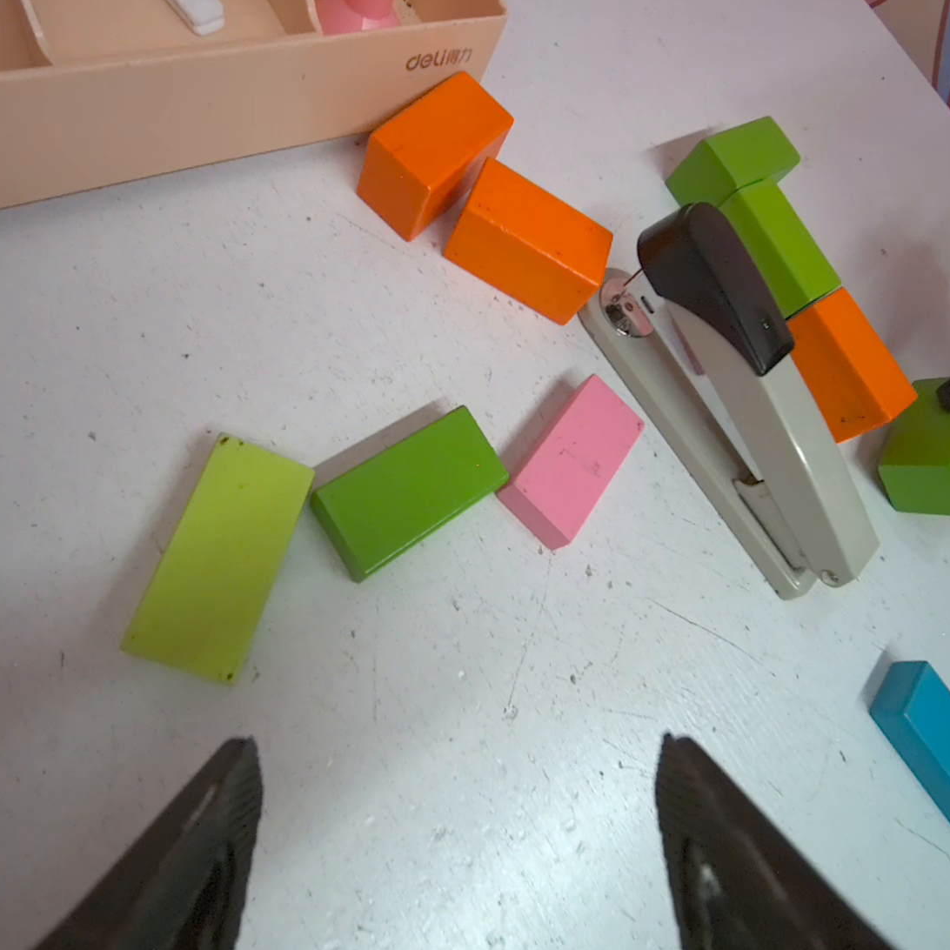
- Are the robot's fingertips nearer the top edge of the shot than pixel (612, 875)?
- Yes.
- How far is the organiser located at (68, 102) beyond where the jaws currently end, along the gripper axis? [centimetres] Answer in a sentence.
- The forward offset of the organiser located at (68, 102) from the gripper's fingertips along the tool axis is 12.1cm.
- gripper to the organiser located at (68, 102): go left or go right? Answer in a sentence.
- Horizontally, the organiser located at (68, 102) is offset from the gripper to the left.
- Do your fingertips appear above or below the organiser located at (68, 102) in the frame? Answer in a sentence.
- The fingertips appear below the organiser located at (68, 102) in the frame.
